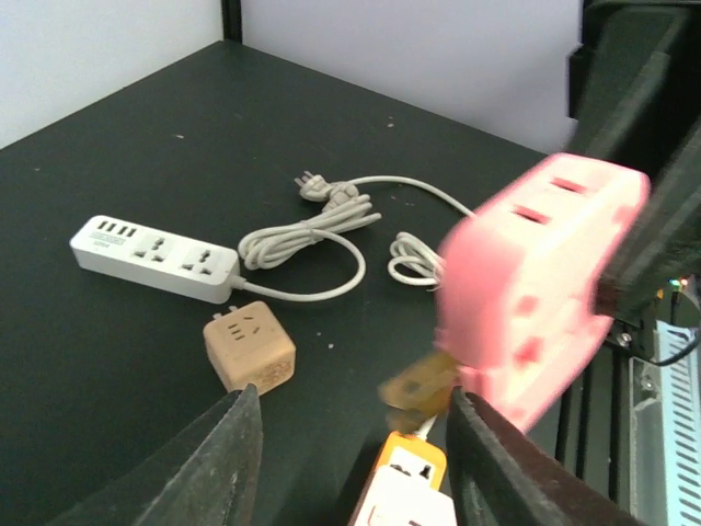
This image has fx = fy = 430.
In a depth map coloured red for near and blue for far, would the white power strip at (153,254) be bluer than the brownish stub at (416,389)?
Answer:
yes
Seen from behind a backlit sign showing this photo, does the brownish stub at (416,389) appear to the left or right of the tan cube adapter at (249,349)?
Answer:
left
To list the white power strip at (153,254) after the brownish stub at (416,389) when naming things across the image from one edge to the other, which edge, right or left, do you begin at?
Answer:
right
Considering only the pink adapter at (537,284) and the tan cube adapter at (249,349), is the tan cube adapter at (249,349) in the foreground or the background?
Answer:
the background
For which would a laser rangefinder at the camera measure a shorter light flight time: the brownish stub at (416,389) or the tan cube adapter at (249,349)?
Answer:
the brownish stub
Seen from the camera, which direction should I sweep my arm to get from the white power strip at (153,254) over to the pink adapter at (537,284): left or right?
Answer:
right
